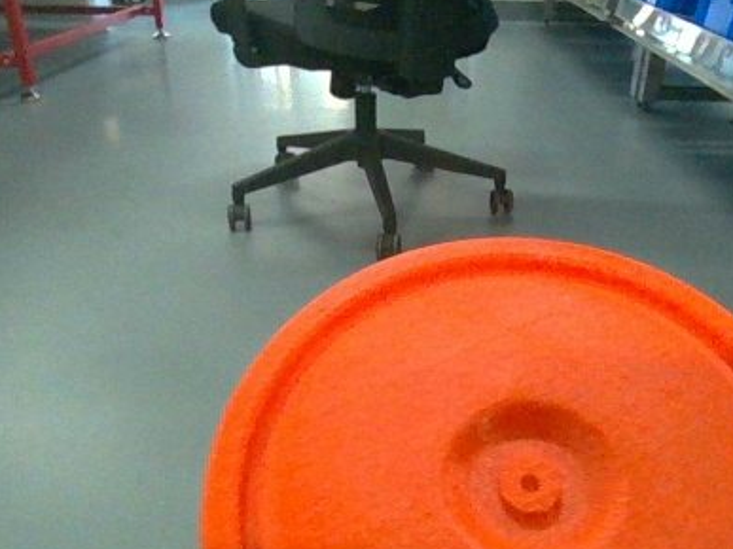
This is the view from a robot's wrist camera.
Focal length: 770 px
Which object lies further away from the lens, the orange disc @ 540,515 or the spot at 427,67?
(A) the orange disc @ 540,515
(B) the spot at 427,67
B
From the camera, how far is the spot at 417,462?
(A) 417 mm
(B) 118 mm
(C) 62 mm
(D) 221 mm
C
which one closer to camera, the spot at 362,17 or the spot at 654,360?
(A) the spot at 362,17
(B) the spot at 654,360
B
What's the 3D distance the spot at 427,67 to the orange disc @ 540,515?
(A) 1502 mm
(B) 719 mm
A
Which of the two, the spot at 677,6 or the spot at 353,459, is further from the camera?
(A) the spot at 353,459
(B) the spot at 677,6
B
